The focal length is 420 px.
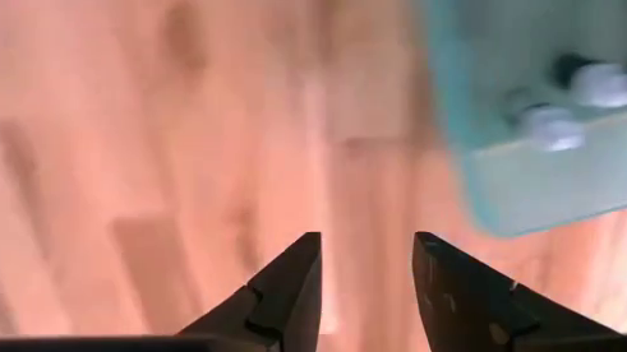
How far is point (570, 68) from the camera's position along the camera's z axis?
204 millimetres

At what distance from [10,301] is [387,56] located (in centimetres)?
28.6

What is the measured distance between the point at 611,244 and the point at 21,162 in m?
0.354

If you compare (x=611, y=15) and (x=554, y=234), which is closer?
(x=611, y=15)

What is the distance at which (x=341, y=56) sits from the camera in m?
0.204

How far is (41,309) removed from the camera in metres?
0.282

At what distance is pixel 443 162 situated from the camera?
229mm

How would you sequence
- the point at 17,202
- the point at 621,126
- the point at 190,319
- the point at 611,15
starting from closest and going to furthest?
the point at 611,15, the point at 621,126, the point at 17,202, the point at 190,319

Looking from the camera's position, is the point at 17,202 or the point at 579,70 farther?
the point at 17,202

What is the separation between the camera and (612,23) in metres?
0.194

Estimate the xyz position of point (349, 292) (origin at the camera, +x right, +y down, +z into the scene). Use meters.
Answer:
(0.024, 0.077, 0.273)

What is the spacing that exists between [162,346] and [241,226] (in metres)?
0.216

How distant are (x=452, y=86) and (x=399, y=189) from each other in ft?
0.211

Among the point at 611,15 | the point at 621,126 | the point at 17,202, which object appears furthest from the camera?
the point at 17,202

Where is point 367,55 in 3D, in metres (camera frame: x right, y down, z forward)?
(0.027, -0.059, 0.204)

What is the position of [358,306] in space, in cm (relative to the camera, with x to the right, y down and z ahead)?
(3.1, 8.8, 27.8)

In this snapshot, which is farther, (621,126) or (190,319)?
(190,319)

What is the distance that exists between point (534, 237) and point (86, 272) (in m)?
0.283

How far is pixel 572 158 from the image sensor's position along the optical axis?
0.226 m

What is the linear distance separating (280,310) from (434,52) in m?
0.172

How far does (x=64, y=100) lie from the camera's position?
217 mm

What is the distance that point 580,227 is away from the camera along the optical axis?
0.248 metres

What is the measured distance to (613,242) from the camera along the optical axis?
0.252 meters
